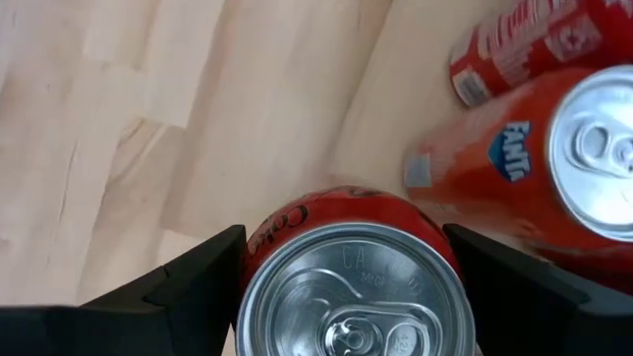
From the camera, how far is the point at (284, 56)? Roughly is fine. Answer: 10 in
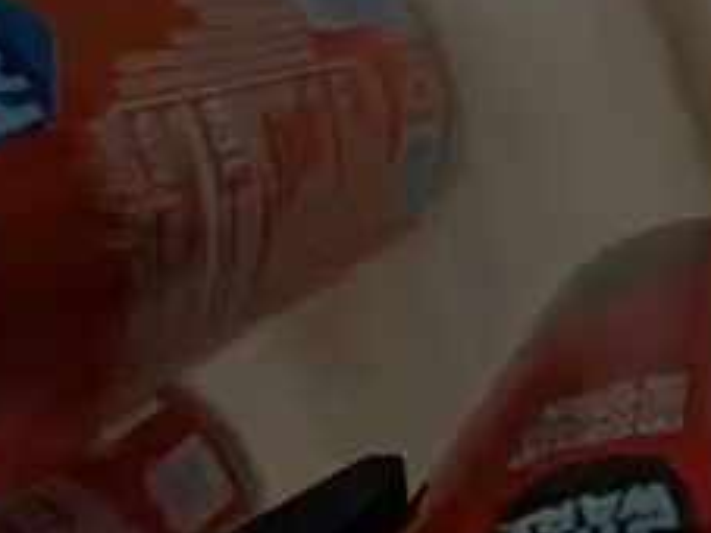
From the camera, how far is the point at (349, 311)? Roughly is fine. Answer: 9 in
